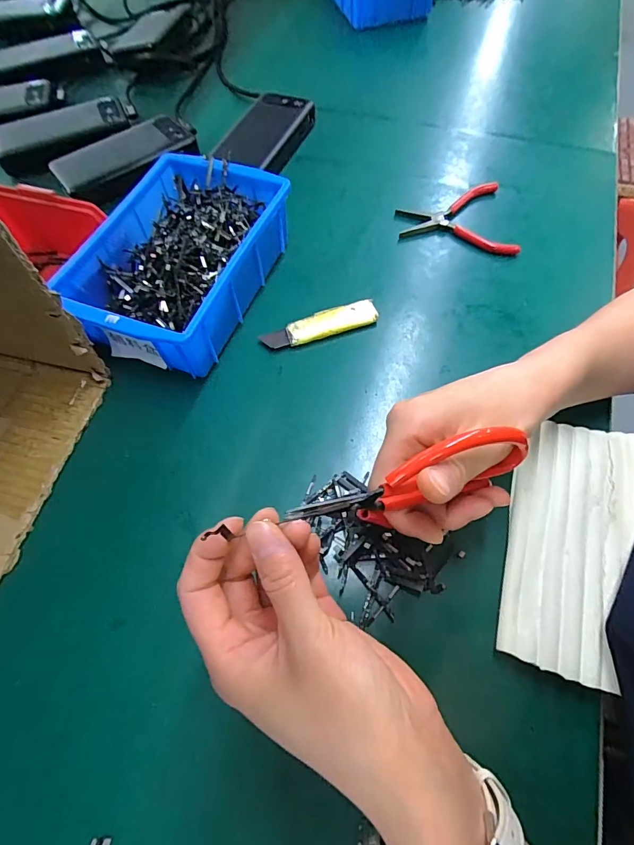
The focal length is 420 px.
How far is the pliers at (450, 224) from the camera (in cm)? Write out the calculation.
Edges: (395, 212), (520, 250)
Real size across the line of sight ≈ 13.6 cm
Apparent size = √((520 − 395)² + (250 − 212)²) = 131 px
Distance from the camera = focal length × real size ÷ apparent size = 420 × 13.6 ÷ 131 = 43.6 cm
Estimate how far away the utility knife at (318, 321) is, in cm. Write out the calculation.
Edges: (261, 344), (376, 309)
Real size across the line of sight ≈ 10.9 cm
Apparent size = √((376 − 261)² + (344 − 309)²) = 120 px
Distance from the camera = focal length × real size ÷ apparent size = 420 × 10.9 ÷ 120 = 38.1 cm
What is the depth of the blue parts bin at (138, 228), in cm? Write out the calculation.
Edges: (234, 164), (113, 356)
Real size across the line of sight ≈ 20.4 cm
Apparent size = √((234 − 113)² + (356 − 164)²) = 227 px
Distance from the camera = focal length × real size ÷ apparent size = 420 × 20.4 ÷ 227 = 37.7 cm
